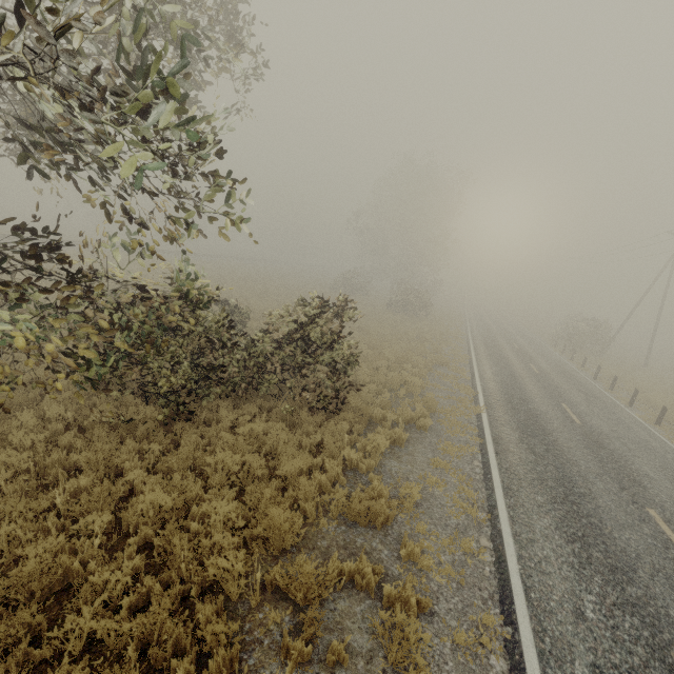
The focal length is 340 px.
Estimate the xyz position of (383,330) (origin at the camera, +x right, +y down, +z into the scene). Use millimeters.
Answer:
(3188, -466, 22922)

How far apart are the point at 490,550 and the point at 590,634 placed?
1.68m

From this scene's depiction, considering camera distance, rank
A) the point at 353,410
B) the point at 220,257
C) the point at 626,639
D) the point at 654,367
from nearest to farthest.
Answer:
the point at 626,639
the point at 353,410
the point at 654,367
the point at 220,257

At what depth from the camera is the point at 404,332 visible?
81.1ft

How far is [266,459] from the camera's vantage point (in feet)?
26.1

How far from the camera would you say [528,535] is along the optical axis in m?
6.70

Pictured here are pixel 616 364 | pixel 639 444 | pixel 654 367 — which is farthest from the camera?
pixel 654 367

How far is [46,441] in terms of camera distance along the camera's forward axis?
23.1 feet

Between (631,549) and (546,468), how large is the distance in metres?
2.63

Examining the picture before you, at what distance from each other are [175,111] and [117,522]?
6219 mm

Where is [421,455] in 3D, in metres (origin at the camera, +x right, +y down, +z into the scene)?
(2.30, 3.21, 9.14)

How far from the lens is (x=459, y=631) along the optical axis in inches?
184

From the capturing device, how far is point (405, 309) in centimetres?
3438

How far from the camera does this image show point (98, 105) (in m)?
4.57

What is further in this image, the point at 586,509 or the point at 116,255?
the point at 586,509

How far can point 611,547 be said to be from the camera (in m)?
6.75

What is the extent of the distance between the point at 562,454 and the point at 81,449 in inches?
500

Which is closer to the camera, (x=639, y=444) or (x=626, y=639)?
(x=626, y=639)

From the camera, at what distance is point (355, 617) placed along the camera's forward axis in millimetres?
4711

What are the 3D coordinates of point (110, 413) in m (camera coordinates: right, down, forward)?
(-4.66, 1.57, 6.91)

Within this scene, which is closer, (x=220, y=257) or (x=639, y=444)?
(x=639, y=444)

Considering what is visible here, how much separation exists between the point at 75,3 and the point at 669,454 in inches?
705
